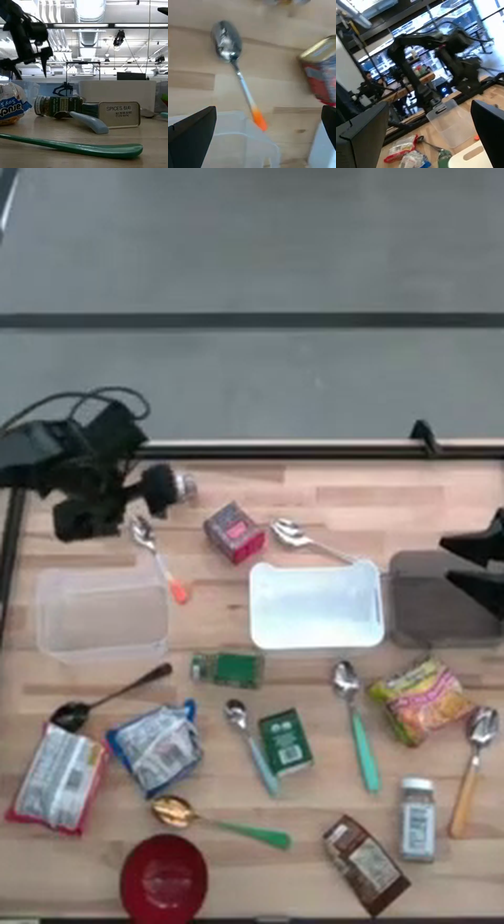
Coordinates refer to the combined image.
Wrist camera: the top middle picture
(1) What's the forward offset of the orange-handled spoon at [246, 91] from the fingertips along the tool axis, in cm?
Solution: 10.2 cm.
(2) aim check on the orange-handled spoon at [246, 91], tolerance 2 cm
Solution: No.
